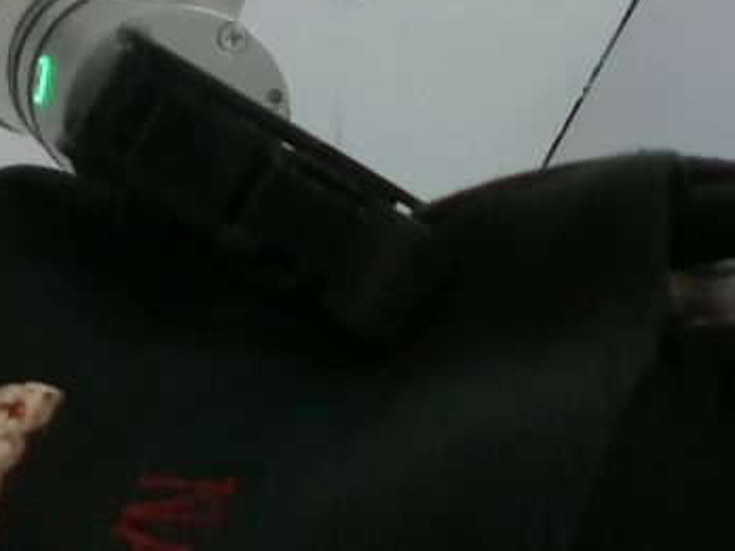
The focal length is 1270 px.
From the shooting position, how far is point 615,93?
987mm

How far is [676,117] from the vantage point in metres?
0.93

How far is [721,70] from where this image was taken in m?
0.91

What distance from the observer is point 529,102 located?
99.2cm

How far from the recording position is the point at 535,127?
1.00 metres

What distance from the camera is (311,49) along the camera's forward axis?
35.29 inches

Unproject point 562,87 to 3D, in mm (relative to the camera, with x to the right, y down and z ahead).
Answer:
(156, -150, 1006)

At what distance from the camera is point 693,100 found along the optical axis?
3.018ft

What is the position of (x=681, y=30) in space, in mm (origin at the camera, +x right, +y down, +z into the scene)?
(241, -189, 964)

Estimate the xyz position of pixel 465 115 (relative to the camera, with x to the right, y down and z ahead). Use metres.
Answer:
(0.075, -0.123, 0.967)

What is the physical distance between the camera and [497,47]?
972 millimetres

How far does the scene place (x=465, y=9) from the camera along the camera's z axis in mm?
953
